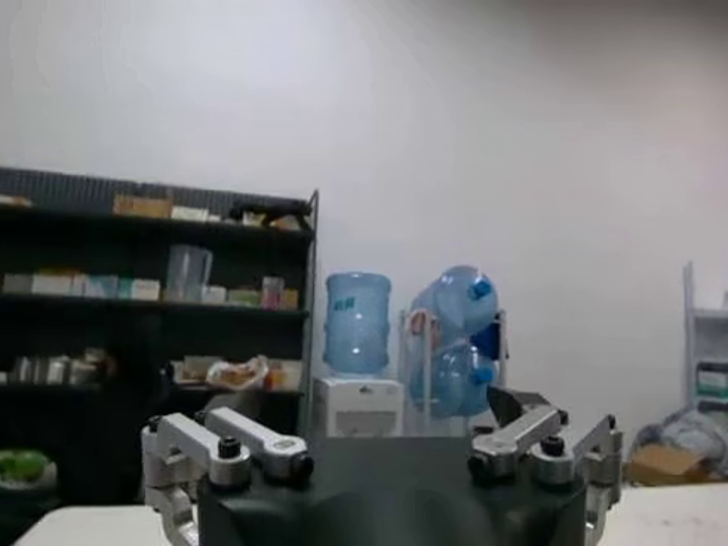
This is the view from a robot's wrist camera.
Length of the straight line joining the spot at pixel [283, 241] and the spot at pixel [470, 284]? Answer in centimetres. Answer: 76.2
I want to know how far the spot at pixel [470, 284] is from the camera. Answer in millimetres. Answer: 1870
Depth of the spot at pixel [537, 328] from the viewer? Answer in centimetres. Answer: 245.9
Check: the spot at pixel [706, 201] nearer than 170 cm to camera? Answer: no
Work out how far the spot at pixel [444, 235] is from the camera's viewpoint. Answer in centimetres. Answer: 237.1
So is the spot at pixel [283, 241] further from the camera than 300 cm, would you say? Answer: no
